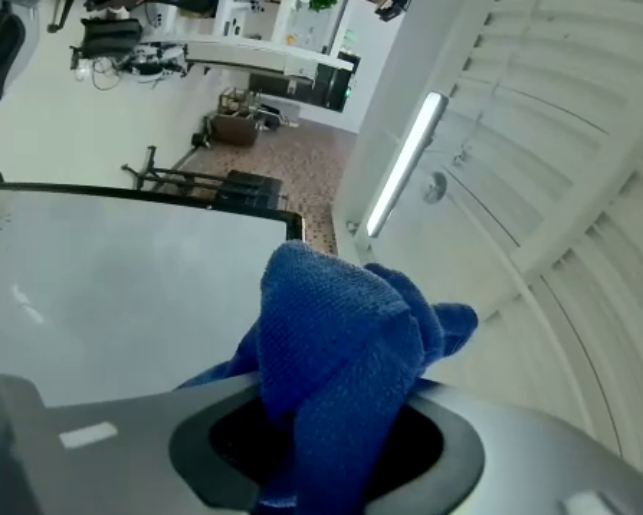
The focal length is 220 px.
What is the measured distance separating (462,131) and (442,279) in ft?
3.85

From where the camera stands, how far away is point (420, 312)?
0.08 metres

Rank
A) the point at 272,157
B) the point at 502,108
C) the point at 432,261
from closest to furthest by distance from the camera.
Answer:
the point at 502,108 < the point at 432,261 < the point at 272,157

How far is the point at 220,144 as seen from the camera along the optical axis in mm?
3655

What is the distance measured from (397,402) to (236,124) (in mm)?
4429

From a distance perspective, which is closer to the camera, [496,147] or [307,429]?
[307,429]

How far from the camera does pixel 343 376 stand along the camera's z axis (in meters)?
0.06

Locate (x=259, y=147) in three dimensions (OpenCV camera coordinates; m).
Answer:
(-1.176, -2.088, 3.864)

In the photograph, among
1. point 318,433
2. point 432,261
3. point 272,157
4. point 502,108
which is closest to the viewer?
point 318,433

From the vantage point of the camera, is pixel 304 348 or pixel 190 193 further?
pixel 190 193

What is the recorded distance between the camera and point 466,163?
1361 mm

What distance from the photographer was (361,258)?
2.44 meters

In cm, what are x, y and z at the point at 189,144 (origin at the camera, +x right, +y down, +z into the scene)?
(-210.7, -180.8, 301.0)

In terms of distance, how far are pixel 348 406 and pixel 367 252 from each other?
8.420 ft

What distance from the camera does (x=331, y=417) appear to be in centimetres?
6.0

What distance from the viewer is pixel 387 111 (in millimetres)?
2066

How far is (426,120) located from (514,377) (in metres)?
1.64

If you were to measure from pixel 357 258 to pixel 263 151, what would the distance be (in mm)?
2767

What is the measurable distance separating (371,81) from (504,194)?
502.7 cm

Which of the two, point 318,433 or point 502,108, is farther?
point 502,108

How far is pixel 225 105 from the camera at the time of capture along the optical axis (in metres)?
3.69

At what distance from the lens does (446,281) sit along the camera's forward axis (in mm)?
1467

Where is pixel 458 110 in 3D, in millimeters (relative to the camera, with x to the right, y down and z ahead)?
(1095, -1216, 1418)
